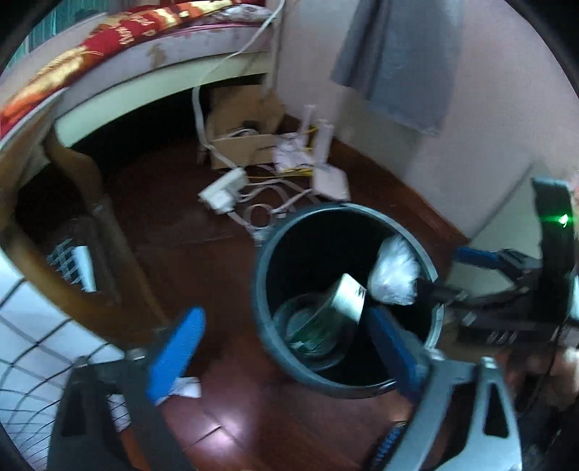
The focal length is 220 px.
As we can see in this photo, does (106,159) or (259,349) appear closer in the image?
(259,349)

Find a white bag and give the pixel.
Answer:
[394,272]

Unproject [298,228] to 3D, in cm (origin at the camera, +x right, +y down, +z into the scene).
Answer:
(2.1, -2.5, 28.9)

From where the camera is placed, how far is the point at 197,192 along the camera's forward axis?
614mm

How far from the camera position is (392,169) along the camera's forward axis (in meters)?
0.634

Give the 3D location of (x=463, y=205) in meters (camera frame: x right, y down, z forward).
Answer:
(0.546, -0.126, 0.494)

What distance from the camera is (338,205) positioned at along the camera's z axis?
294 mm

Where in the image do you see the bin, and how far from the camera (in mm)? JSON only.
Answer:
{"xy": [268, 254], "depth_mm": 247}

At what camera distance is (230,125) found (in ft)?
2.517

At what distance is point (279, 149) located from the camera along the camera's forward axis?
0.700m

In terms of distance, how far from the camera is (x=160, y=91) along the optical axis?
1.495 feet

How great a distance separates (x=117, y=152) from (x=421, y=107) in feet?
3.633

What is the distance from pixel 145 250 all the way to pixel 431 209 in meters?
0.852

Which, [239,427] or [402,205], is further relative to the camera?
[402,205]

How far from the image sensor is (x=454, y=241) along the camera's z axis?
1.856ft

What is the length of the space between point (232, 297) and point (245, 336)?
0.090 meters

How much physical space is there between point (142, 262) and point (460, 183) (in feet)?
2.946

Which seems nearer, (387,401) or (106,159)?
(387,401)

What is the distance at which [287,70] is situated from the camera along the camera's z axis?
65.6cm
